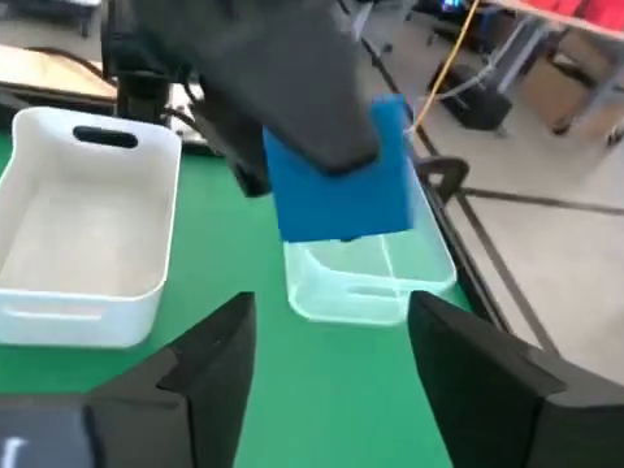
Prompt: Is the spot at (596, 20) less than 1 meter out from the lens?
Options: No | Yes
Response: No

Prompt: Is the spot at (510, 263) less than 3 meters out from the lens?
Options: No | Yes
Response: Yes

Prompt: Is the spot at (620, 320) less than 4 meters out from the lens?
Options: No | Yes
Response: Yes

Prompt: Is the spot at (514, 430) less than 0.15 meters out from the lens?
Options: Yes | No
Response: Yes

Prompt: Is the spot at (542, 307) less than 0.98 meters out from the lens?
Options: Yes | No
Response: No

